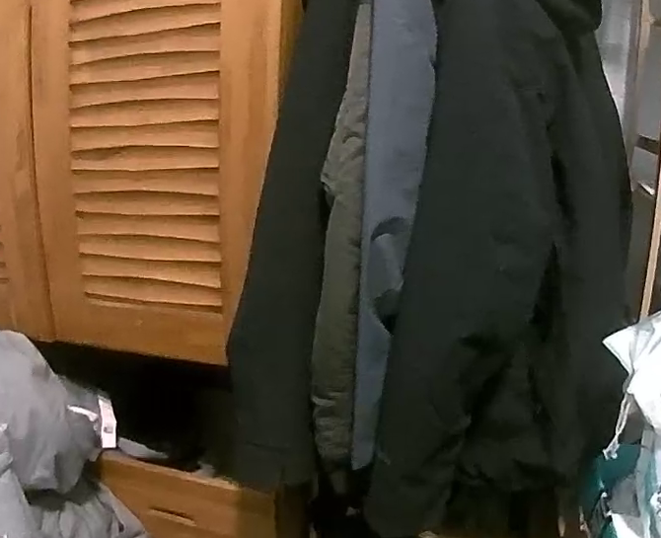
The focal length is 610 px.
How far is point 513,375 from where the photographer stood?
732 millimetres

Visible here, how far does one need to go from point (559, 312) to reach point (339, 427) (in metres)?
0.294

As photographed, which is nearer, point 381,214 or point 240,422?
point 381,214

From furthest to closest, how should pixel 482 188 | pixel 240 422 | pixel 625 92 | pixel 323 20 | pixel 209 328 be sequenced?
pixel 625 92 > pixel 209 328 > pixel 240 422 > pixel 323 20 > pixel 482 188

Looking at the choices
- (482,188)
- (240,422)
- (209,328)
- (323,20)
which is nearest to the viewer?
(482,188)

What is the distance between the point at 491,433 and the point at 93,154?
0.661 metres

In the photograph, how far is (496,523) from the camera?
3.125 ft

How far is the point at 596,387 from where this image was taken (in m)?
0.658

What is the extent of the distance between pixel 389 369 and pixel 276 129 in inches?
12.09

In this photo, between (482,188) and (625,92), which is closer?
(482,188)

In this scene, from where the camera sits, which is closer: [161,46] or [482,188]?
[482,188]

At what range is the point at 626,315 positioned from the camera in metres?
0.686

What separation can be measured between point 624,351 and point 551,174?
21.3 cm

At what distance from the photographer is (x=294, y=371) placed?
2.319 feet

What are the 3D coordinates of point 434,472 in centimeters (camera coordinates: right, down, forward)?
(11.8, 22.9, 65.1)

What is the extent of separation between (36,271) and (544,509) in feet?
2.965

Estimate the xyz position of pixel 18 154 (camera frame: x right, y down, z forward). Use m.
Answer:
(-0.468, -0.192, 0.823)

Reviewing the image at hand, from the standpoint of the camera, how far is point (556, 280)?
0.659 meters

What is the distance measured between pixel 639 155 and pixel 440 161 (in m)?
0.607

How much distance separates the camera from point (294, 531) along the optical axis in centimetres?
94.7

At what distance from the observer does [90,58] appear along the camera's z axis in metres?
0.759

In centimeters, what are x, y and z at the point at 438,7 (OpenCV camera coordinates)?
(11.8, -30.8, 65.0)

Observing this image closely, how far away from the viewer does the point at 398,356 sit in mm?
631
